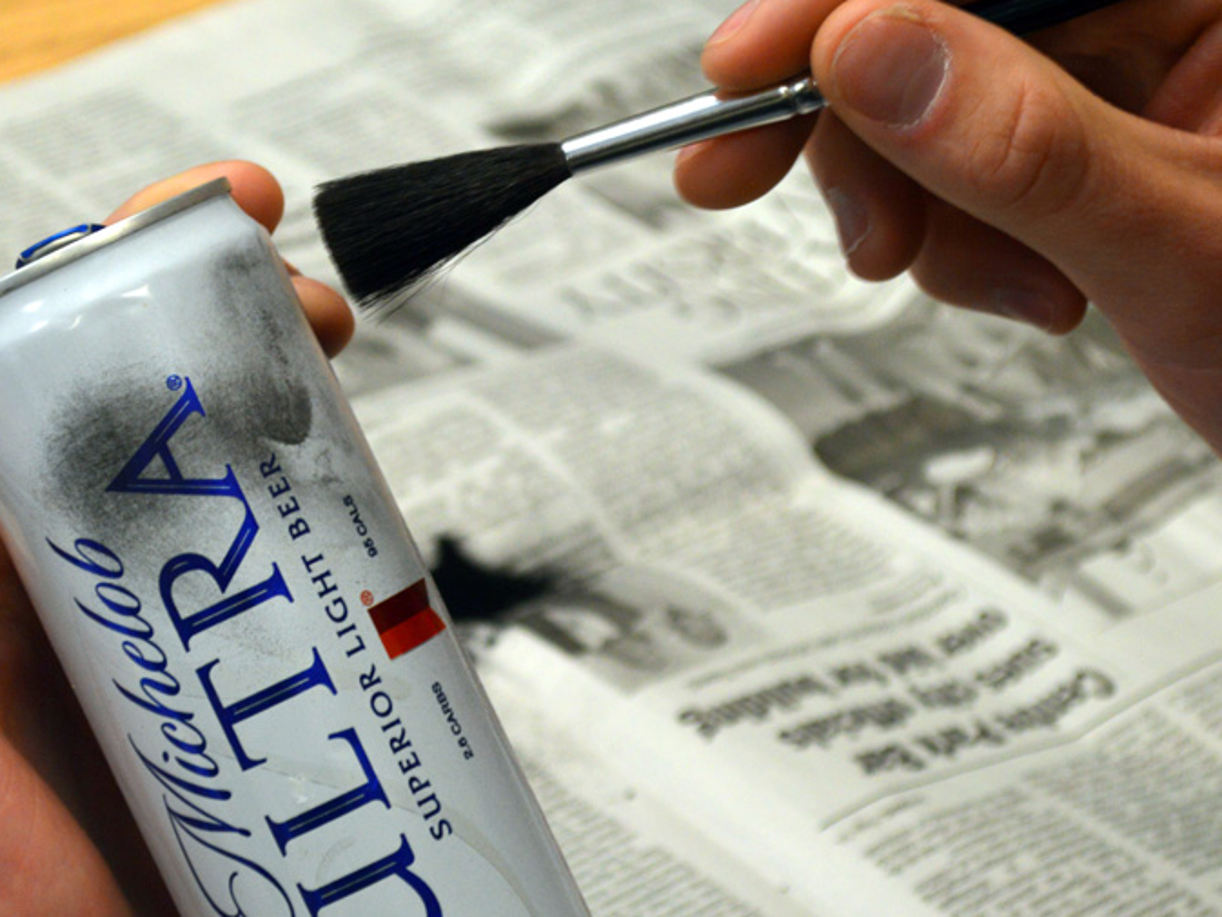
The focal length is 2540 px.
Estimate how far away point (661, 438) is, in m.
0.58
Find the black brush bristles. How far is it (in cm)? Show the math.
Position in the image: (427, 213)
Edge pixels: (327, 253), (565, 157)
Size in pixels = sqrt((565 - 327)**2 + (253 - 157)**2) = 257 px
True size ~ 4.5 cm
Distance = focal length * true size / size in pixels = 2540 * 4.5 / 257 = 44.5 cm
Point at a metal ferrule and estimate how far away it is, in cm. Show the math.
Position in the image: (690, 122)
Edge pixels: (563, 153), (817, 91)
Size in pixels = sqrt((817 - 563)**2 + (153 - 91)**2) = 261 px
True size ~ 4.4 cm
Distance = focal length * true size / size in pixels = 2540 * 4.4 / 261 = 42.8 cm
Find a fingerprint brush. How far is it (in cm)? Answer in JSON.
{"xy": [511, 180], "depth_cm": 43.8}
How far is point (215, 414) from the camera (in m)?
0.37
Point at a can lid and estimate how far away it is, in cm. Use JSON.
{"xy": [68, 251], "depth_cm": 36.7}
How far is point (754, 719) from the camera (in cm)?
52.2
